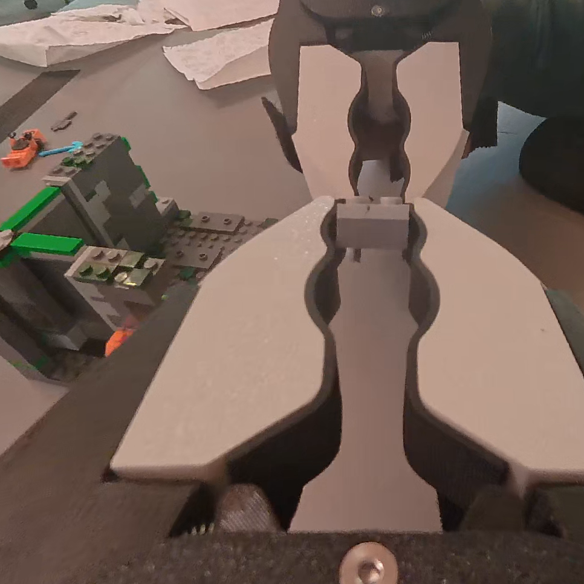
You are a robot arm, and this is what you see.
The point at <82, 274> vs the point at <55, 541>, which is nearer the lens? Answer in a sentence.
I'd say the point at <55, 541>.
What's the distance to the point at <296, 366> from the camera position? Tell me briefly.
Estimated at 8 cm.
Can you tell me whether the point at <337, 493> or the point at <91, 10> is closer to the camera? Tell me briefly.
The point at <337, 493>, I think.
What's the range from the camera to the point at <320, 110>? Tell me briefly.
Estimated at 19 cm.
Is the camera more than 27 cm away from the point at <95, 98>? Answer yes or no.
Yes.
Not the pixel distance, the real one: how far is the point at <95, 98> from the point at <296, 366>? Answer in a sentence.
I'd say 51 cm.
